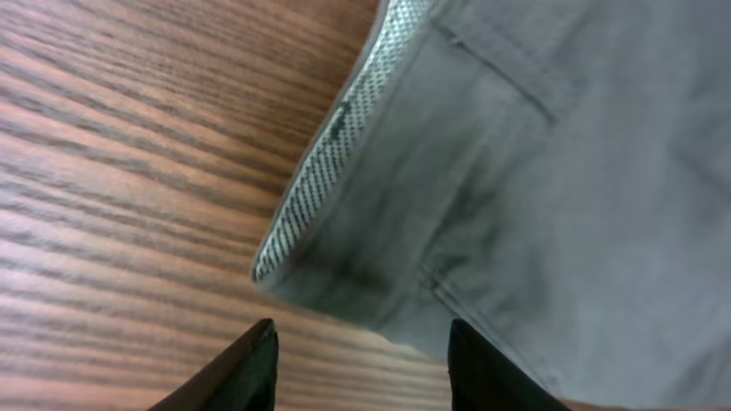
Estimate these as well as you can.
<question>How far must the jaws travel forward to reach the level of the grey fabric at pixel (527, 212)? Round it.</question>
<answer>0.05 m.</answer>
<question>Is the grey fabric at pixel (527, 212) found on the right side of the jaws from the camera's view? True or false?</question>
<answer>True.</answer>
